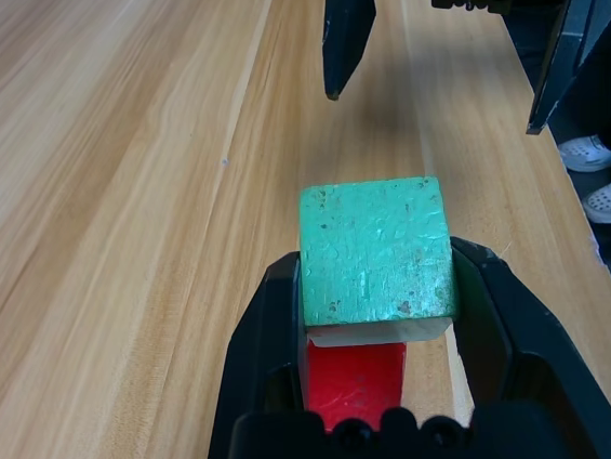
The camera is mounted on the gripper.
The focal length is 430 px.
How far does the point at (301,1) sit from the red block near (354,383)?

around 40.8 cm

I'm checking: the red block near (354,383) further than 7 cm from the camera? (Y/N)

Y

Q: distance between the point at (318,371) and the point at (68,144)?

around 28.2 cm

Check which of the point at (68,144) and the point at (5,94) is farther from the camera.

the point at (5,94)

